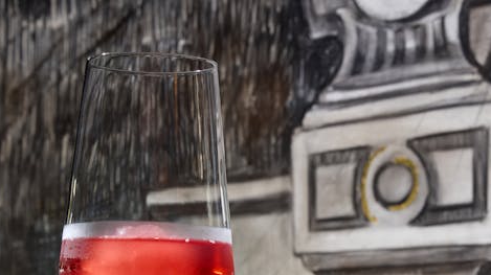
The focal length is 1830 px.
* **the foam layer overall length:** 0.077 m.
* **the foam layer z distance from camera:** 0.833 m.
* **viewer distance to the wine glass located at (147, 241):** 0.836 m.
